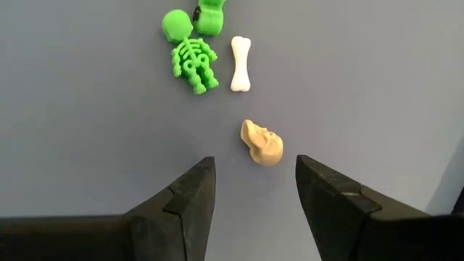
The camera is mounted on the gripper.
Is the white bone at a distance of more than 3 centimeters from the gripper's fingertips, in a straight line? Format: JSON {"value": true}
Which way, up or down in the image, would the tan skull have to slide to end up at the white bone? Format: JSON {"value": "up"}
